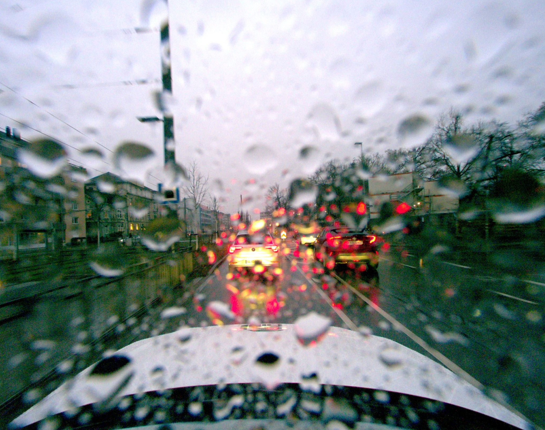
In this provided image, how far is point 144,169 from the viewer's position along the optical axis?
6.82 m

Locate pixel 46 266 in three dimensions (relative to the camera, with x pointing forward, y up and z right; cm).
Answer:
(1341, -279, -1257)

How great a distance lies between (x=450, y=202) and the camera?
48283 millimetres

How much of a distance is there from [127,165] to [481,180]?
83.2 feet

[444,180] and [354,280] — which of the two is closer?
[354,280]

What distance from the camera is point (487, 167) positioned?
69.6 ft

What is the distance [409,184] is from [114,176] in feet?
136

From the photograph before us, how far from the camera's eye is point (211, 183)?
288 inches

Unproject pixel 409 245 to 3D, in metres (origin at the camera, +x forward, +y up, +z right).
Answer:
(18.76, -2.16, 9.58)

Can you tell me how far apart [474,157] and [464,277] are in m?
20.0

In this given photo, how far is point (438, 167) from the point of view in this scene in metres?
56.7

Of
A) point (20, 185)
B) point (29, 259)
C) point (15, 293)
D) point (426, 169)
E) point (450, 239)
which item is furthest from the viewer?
point (426, 169)

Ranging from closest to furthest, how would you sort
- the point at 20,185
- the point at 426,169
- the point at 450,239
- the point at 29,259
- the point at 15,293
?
the point at 15,293, the point at 29,259, the point at 450,239, the point at 20,185, the point at 426,169

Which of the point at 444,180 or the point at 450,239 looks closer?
the point at 450,239

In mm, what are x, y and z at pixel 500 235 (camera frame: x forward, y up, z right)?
(20899, -1635, 17404)

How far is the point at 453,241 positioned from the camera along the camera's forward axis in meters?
19.4

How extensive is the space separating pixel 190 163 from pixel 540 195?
27.6 meters

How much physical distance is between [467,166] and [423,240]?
7.35 meters

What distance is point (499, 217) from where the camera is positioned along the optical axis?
2102cm

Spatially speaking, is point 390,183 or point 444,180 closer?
point 390,183

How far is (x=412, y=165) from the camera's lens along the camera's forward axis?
61997 millimetres

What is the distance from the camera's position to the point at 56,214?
44.8 meters

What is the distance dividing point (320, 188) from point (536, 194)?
39733 millimetres
